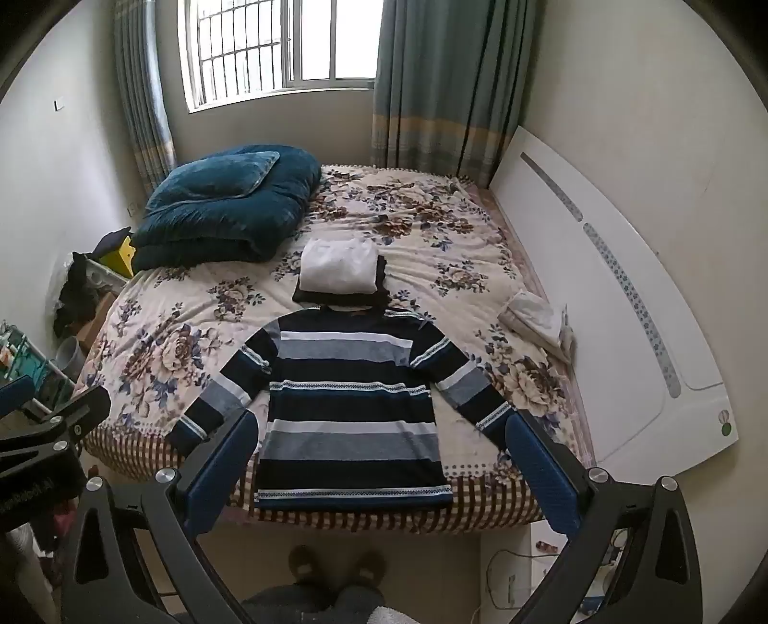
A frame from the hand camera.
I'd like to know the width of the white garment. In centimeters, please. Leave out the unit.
25.5
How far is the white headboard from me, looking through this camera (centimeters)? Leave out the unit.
68.3
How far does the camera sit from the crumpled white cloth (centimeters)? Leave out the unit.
92.4
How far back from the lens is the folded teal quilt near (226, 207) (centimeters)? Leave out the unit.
96.9
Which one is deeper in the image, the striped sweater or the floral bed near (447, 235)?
floral bed
